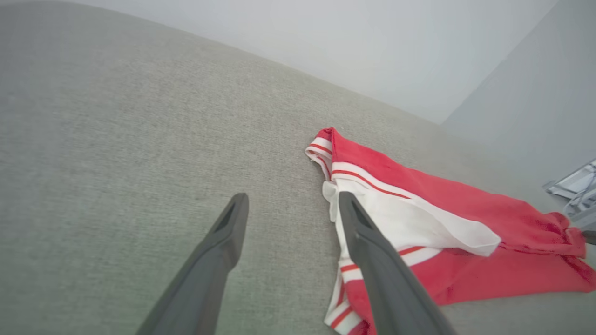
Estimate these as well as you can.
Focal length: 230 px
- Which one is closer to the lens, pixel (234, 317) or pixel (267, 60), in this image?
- pixel (234, 317)
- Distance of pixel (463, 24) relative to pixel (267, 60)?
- 52.4 cm
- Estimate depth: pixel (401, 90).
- 67.0 cm
